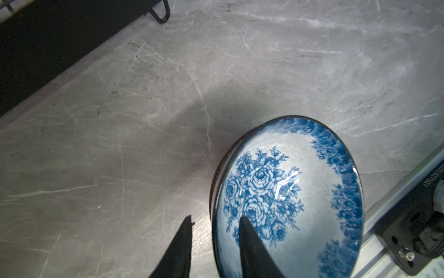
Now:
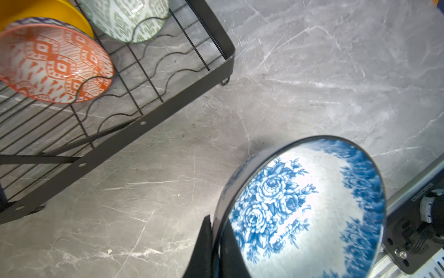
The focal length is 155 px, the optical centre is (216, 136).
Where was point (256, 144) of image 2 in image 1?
[220, 120]
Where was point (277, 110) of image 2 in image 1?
[251, 65]
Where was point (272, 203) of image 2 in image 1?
moved
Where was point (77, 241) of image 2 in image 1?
out of view
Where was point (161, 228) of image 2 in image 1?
[76, 258]
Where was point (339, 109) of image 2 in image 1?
[341, 62]
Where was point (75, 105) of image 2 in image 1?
out of view
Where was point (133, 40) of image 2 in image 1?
out of view
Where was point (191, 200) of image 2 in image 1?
[121, 212]
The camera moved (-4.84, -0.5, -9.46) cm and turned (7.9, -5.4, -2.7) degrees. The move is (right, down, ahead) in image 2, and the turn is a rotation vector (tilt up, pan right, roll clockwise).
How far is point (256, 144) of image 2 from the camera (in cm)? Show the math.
In image 1: (220, 120)
Lens distortion: small
Corrected for the turn = (220, 120) rotated by (-7.9, 5.4, 2.7) degrees = (235, 142)
Disparity in x = 235 - 256 = -21 px
Pixels from centre = 235 - 216 = 19 px
Depth = (focal length · move right - pixels from centre · move ahead) / disparity = (155 · (-4.84) - 19 · (-9.46)) / (-21) = (-750.2 - (-179.74)) / (-21) = -570.46 / (-21) = 27.2 cm
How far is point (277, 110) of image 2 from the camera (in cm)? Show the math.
In image 1: (251, 65)
Lens distortion: small, but non-square pixels can throw off triangulation
Estimated depth ≈ 27.0 cm
